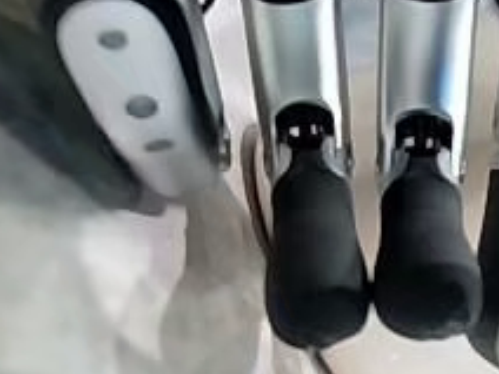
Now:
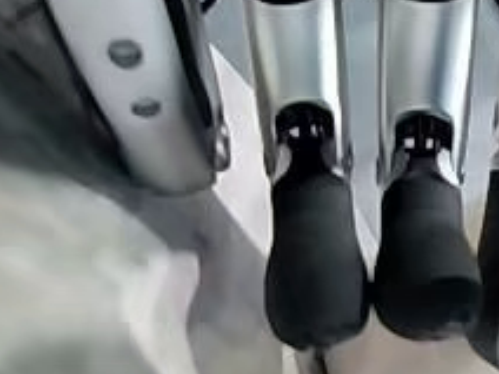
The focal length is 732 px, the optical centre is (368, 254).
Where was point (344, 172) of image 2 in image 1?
on the gripper
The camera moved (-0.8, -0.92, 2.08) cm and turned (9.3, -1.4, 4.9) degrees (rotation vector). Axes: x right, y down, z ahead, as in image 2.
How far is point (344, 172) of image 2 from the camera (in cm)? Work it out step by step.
Same point in image 1: it moves with the camera, so can't triangulate
Depth by eye ≈ 14.7 cm
